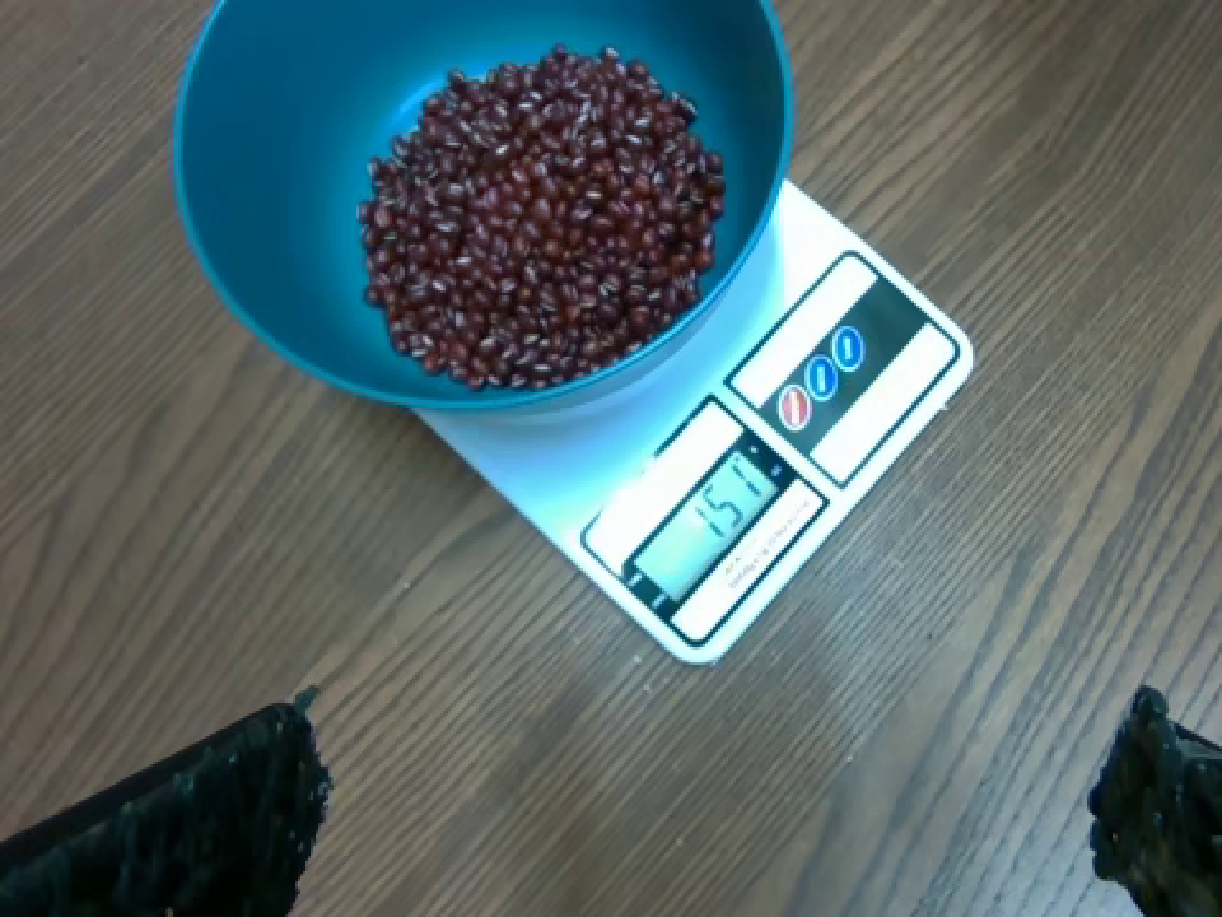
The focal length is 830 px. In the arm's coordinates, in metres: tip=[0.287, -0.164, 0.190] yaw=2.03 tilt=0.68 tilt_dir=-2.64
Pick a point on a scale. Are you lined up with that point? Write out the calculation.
Scale: pixel (686, 480)
Where the gripper would land if it went straight down: (743, 685)
Error right in the picture ≈ -0.020 m
Error up in the picture ≈ 0.068 m
Picture right, in the arm's axes = (cos(yaw), sin(yaw)) = (cos(2.03), sin(2.03)) = (-0.443, 0.896)
Picture up, in the arm's axes = (-sin(yaw), cos(yaw)) = (-0.896, -0.443)
Move = error right × picture right + error up × picture up = -0.020 × (-0.443, 0.896) + 0.068 × (-0.896, -0.443) = (-0.052, -0.048) m
New position = tip + move = (0.287, -0.164) + (-0.052, -0.048) = (0.235, -0.212) m
Distance to move = √((-0.052)² + (-0.048)²) = 0.071 m
Lined up (within 0.02 m)? 0.071 ≥ 0.02, so no
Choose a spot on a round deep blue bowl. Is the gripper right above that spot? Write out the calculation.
Round deep blue bowl: pixel (311, 75)
Where the gripper would land if it went straight down: (743, 685)
Error right in the picture ≈ -0.135 m
Error up in the picture ≈ 0.185 m
Picture right, in the arm's axes = (cos(yaw), sin(yaw)) = (cos(2.03), sin(2.03)) = (-0.443, 0.896)
Picture up, in the arm's axes = (-sin(yaw), cos(yaw)) = (-0.896, -0.443)
Move = error right × picture right + error up × picture up = -0.135 × (-0.443, 0.896) + 0.185 × (-0.896, -0.443) = (-0.106, -0.203) m
New position = tip + move = (0.287, -0.164) + (-0.106, -0.203) = (0.181, -0.367) m
Distance to move = √((-0.106)² + (-0.203)²) = 0.229 m
Lined up (within 0.02 m)? 0.229 ≥ 0.02, so no
